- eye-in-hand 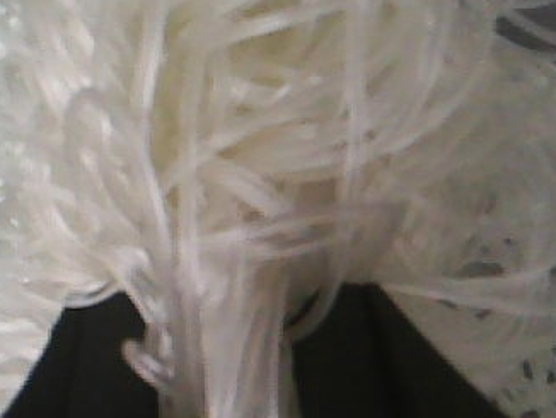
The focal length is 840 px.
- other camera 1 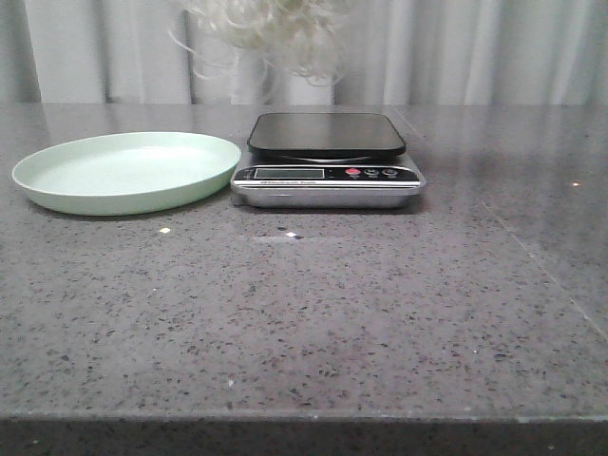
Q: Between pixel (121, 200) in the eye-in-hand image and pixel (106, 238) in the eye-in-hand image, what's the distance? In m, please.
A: ~0.005 m.
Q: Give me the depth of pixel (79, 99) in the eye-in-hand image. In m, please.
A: ~0.111 m.
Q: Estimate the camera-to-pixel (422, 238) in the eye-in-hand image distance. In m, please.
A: ~0.122 m.
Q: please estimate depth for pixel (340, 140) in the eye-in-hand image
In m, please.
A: ~0.112 m.
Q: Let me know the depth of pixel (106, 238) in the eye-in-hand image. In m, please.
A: ~0.108 m.
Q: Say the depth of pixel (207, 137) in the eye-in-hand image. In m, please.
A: ~0.108 m.
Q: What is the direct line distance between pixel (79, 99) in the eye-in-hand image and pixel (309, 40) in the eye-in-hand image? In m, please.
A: ~0.033 m.
